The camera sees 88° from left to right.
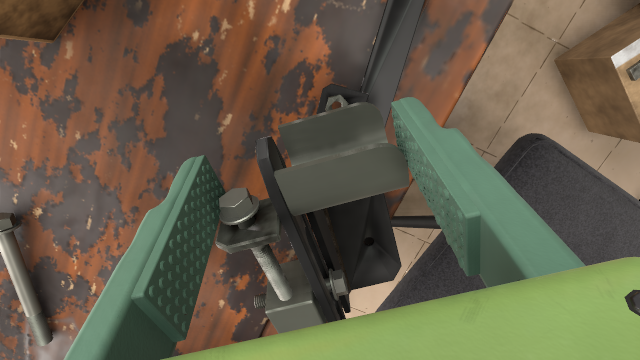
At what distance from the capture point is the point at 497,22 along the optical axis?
19.0cm

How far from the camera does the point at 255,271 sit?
242 millimetres

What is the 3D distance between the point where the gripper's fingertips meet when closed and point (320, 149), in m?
0.02

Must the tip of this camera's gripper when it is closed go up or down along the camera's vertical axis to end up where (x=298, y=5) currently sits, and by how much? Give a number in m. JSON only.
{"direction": "up", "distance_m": 0.084}

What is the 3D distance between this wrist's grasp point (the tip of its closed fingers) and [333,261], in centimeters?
8.5

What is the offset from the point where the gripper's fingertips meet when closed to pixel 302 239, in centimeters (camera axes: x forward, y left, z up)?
(0.0, 0.0, -4.1)

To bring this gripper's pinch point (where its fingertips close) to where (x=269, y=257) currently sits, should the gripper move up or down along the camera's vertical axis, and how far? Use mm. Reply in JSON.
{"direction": "down", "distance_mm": 50}

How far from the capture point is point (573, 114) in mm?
939

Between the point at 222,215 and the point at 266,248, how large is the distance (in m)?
0.03

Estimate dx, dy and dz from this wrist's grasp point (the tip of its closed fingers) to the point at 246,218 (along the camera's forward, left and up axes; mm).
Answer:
(-16, 21, -30)

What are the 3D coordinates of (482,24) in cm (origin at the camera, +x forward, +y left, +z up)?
(19.0, -9.3, 8.9)

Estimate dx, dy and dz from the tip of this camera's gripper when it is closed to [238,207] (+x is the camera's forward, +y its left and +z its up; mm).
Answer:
(-17, 24, -25)

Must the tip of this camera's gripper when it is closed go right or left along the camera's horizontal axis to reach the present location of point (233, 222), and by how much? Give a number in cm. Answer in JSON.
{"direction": "left", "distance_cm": 2.6}

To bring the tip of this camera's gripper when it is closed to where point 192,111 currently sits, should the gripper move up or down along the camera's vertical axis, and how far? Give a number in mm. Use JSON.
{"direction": "up", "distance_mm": 28}

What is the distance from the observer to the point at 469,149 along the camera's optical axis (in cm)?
9.3

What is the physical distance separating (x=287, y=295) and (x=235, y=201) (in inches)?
2.45

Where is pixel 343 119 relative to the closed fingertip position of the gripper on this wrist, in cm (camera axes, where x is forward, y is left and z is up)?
(1.3, -1.9, 1.4)

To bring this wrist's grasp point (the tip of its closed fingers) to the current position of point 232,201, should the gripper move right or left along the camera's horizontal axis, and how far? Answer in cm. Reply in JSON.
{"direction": "left", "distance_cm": 2.7}

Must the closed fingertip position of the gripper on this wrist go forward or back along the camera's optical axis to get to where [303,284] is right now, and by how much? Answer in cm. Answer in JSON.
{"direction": "forward", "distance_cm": 2.6}
